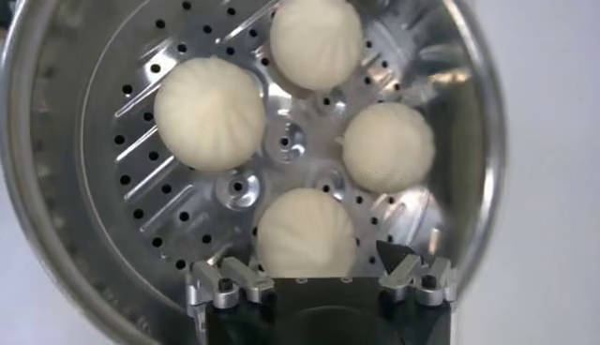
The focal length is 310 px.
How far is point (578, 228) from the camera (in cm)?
36.3
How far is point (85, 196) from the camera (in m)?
0.194
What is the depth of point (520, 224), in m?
0.352
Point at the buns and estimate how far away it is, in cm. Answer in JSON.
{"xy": [208, 112], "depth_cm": 18.3}
